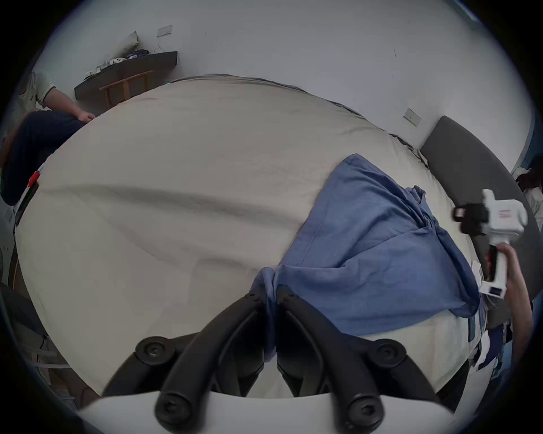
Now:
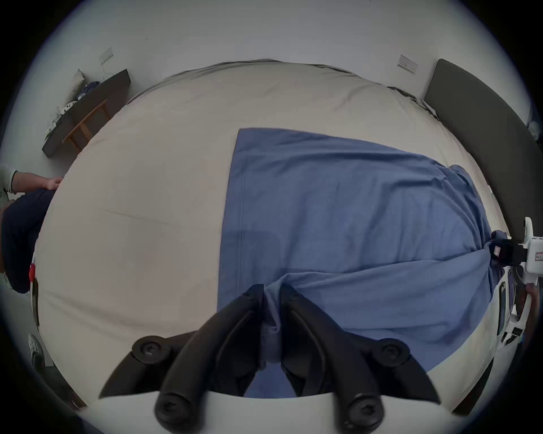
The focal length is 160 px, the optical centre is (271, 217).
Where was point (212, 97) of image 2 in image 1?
[253, 102]
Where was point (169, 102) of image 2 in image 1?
[217, 94]
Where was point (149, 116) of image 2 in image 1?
[201, 97]
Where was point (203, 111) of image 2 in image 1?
[248, 108]
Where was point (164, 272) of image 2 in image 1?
[218, 171]
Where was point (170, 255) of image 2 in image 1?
[224, 165]
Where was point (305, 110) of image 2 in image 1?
[317, 129]
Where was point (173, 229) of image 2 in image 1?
[229, 155]
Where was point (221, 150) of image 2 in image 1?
[262, 132]
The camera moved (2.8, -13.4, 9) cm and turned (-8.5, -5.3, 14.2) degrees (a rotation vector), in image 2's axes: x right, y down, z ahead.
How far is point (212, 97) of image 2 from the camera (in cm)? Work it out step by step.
Match in image 1: (253, 102)
Lens distortion: too large to triangulate
Depth ≈ 32.7 cm
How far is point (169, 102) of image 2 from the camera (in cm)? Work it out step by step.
Match in image 1: (217, 94)
Lens distortion: too large to triangulate
Depth ≈ 34.8 cm
